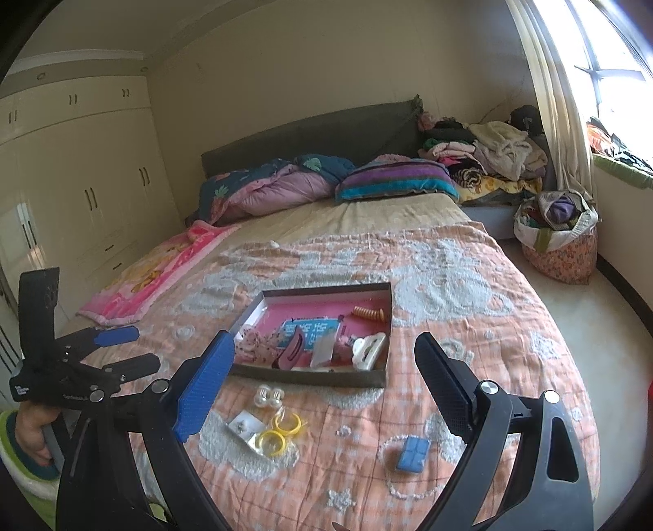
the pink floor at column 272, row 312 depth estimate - 55.9 centimetres
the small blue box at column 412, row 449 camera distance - 21.4 centimetres
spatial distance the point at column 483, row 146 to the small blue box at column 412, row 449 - 178.6 centimetres
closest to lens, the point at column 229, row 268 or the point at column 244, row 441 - the point at column 244, row 441
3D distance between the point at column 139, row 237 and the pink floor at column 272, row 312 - 250.6 centimetres
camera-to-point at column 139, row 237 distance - 215.6 centimetres
